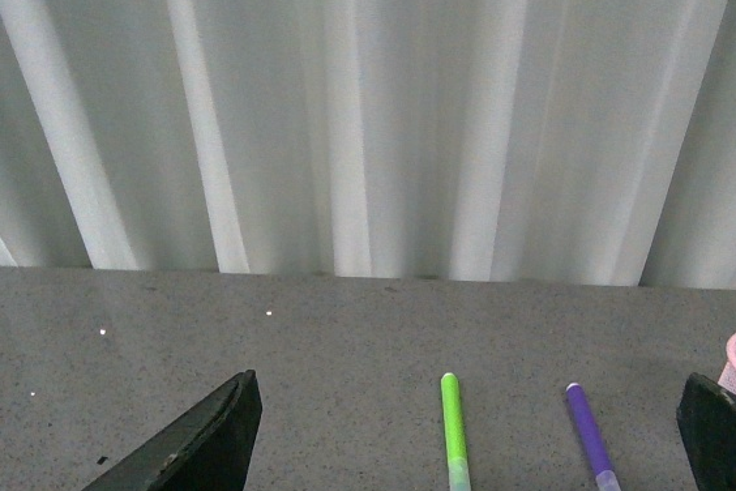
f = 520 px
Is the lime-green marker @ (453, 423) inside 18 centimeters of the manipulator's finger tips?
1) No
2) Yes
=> 1
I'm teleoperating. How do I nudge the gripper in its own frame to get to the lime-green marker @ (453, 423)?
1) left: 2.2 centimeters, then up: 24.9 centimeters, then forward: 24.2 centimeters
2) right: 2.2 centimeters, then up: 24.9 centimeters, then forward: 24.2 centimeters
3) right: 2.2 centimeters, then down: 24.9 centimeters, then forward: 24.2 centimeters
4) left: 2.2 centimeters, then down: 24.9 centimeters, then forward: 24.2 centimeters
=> 3
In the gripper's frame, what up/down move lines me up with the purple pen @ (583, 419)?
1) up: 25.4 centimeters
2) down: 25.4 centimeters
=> 2
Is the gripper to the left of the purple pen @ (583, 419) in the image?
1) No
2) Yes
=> 2
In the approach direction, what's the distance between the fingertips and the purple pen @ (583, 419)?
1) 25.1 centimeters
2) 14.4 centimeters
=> 1
